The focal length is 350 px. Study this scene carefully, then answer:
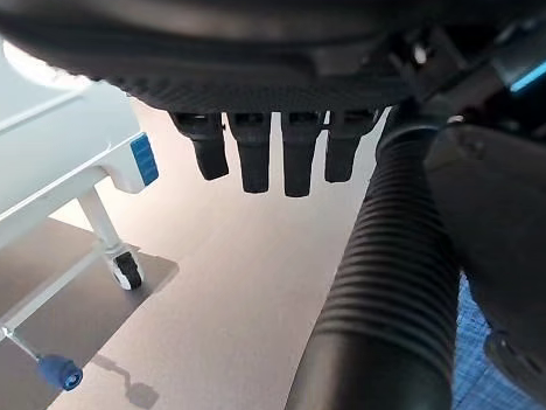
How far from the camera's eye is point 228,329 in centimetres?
56.2

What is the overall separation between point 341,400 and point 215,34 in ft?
0.181

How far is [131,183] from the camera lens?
1.649 feet

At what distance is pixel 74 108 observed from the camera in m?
0.439

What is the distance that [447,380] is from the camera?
0.165 feet

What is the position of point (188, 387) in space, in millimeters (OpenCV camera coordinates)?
(-121, 261, 496)

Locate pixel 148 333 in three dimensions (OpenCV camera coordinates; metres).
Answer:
(-0.200, 0.208, 0.566)

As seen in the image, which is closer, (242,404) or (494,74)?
(494,74)

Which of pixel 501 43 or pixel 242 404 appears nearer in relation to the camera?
pixel 501 43

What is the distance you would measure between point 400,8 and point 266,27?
0.060ft

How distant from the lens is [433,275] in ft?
0.197

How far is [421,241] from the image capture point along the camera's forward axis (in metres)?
0.064

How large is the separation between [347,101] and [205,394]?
0.516 meters

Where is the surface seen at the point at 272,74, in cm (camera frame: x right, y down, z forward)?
(0.0, -2.1, 6.0)

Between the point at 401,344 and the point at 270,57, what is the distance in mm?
47

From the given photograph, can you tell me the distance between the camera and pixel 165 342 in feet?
1.814

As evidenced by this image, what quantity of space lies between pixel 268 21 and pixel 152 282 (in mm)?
656

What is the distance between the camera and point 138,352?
1.778 ft

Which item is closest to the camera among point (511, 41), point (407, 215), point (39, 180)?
point (511, 41)

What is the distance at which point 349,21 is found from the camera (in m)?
0.051

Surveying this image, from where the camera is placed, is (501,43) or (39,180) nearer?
(501,43)

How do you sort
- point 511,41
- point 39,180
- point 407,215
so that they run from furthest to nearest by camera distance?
point 39,180
point 407,215
point 511,41
